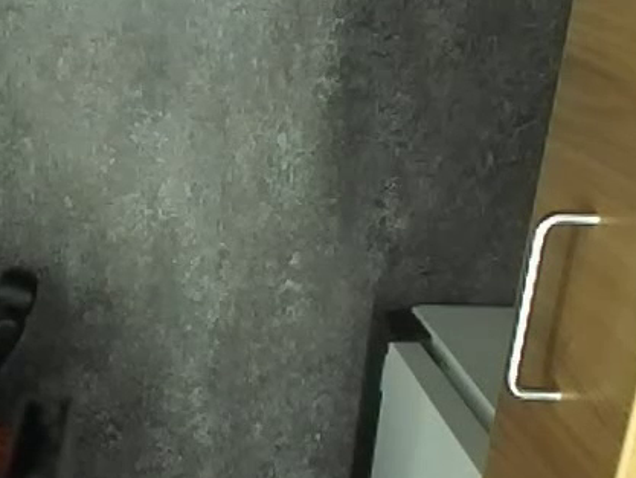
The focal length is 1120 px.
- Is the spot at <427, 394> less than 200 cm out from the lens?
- yes
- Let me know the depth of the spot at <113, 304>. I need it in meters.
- It's about 1.433 m away.
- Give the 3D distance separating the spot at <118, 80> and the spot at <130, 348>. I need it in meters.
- roughly 0.361 m
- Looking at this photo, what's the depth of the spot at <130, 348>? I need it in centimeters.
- Around 146.1 cm.
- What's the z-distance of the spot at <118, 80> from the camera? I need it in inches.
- About 52.3 in.
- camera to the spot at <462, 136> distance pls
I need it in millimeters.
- It's 1434 mm away.
